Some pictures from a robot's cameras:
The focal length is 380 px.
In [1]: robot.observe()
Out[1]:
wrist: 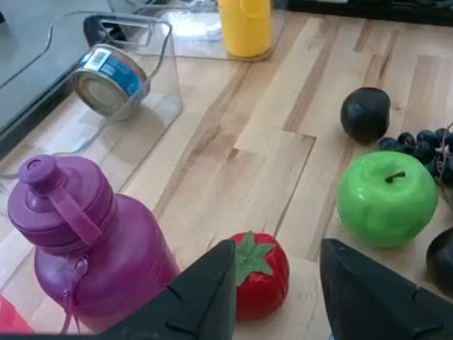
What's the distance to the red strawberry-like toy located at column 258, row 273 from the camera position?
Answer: About 269 millimeters.
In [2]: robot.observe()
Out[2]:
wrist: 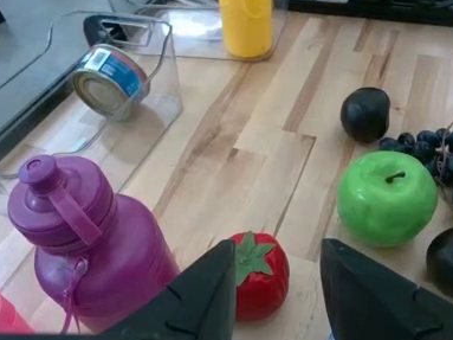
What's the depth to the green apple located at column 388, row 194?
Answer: Depth: 290 millimeters.
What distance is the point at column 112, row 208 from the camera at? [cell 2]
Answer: About 194 millimeters from the camera.
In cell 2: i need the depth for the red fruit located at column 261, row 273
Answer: It's about 269 millimeters away.
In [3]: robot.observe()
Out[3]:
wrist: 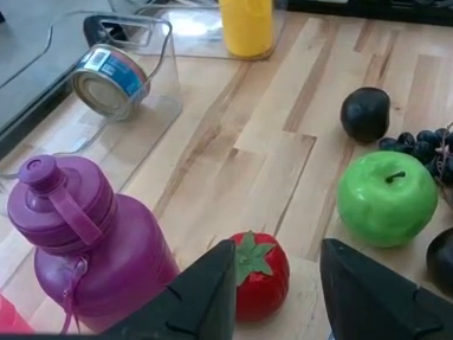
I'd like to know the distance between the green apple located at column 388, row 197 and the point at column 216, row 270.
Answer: About 242 millimeters apart.
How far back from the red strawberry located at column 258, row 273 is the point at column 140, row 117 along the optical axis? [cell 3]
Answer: Roughly 235 millimeters farther from the camera.
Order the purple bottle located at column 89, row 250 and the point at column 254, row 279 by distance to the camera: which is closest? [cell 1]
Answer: That's the purple bottle located at column 89, row 250.
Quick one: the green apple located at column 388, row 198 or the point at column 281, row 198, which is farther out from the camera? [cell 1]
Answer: The point at column 281, row 198 is more distant.
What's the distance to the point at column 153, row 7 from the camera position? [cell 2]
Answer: About 702 millimeters from the camera.
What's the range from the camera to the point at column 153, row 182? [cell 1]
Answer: 426 millimeters or so.
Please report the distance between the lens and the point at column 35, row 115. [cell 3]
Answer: That's 526 millimeters.
